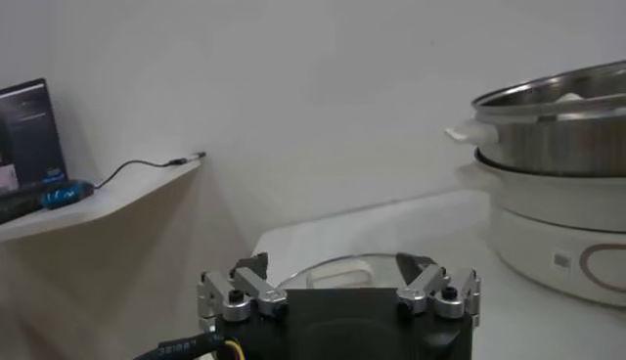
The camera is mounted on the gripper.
The picture puts the lid at <337, 274> at a depth of 41 cm.
Of pixel <448, 205> and pixel <131, 193>, the one nearer the lens is pixel <131, 193>.
The distance between the lens and pixel <22, 186> is 73 cm.
